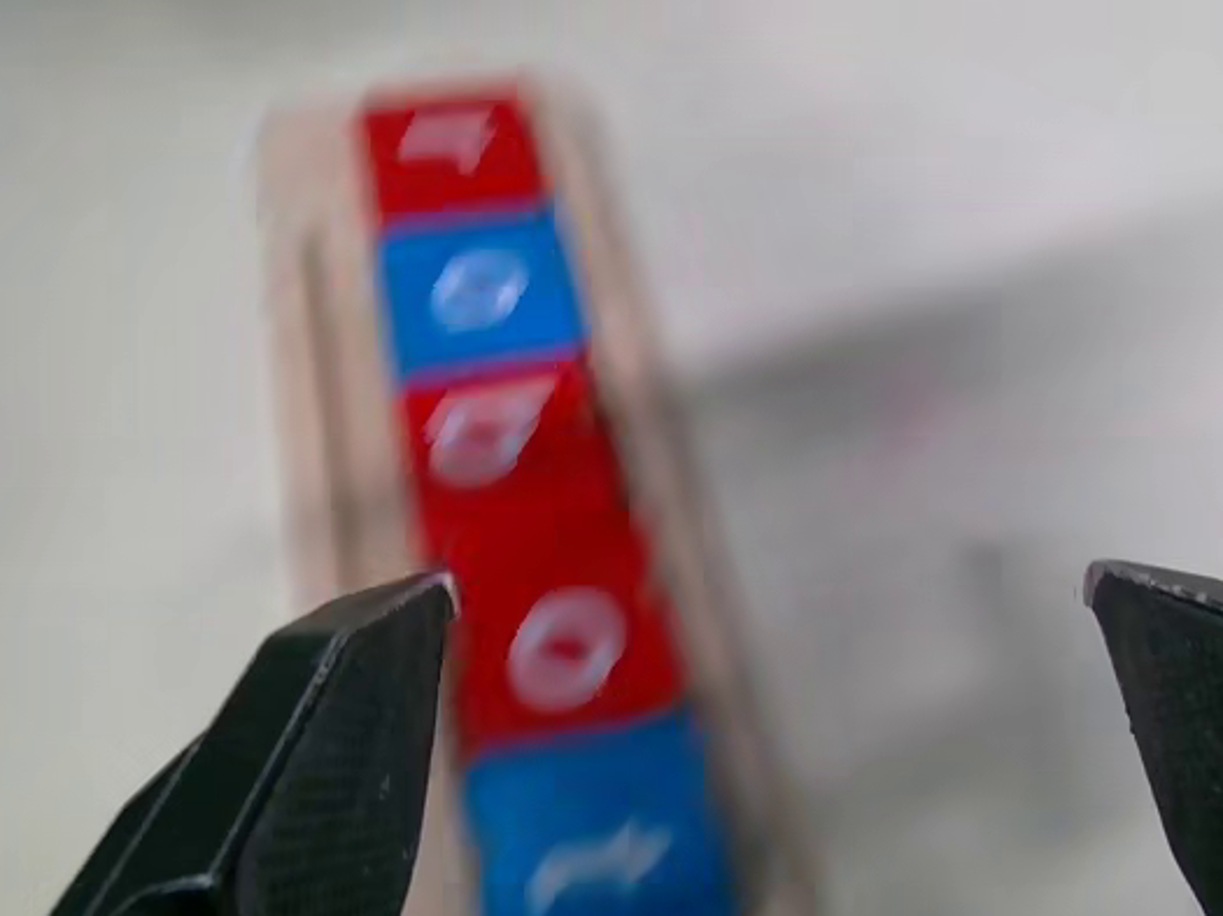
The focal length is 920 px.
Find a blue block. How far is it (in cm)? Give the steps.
Pixel: (606, 886)
Opposite edges: (480, 888), (722, 839)
Apparent span = sqrt((722 - 480)^2 + (888 - 839)^2) = 247 px
True span: about 2.9 cm
Distance = focal length * true span / apparent span = 920 * 2.9 / 247 = 10.8 cm
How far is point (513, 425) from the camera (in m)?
0.136
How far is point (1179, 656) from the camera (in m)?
0.085
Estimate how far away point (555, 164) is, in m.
0.172
